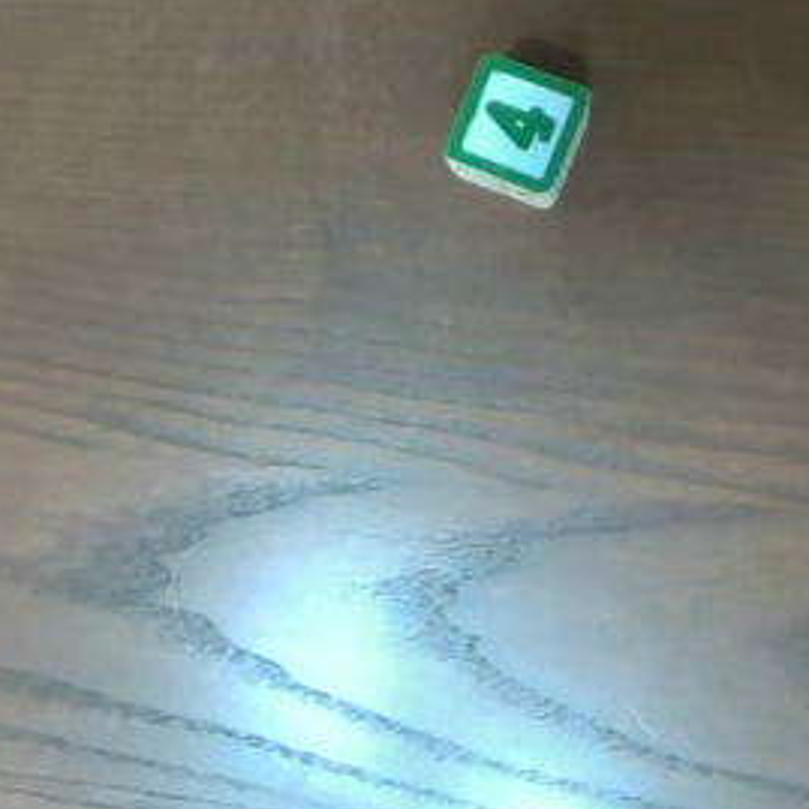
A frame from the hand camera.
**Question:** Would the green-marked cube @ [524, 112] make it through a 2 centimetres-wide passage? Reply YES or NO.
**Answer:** NO

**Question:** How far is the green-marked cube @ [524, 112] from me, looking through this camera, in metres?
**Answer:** about 0.248 metres

